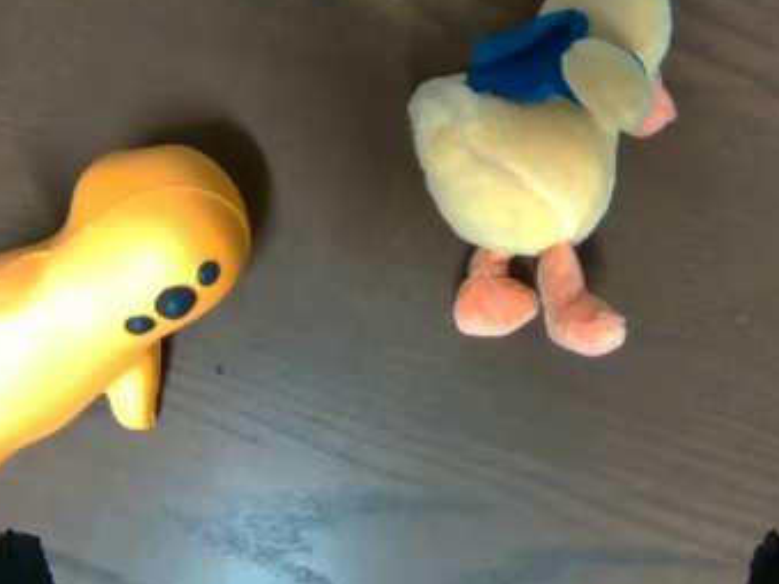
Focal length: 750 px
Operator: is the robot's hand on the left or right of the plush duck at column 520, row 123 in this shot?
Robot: left
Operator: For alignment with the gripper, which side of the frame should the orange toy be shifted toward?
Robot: right
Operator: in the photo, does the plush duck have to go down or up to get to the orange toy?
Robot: down
